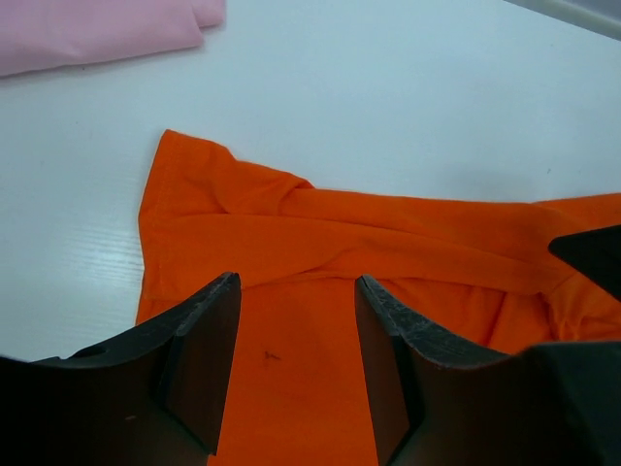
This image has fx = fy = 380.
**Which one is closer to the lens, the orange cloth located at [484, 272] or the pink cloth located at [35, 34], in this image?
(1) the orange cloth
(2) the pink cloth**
(2) the pink cloth

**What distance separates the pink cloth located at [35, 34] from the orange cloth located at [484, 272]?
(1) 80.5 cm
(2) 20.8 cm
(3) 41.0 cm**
(3) 41.0 cm

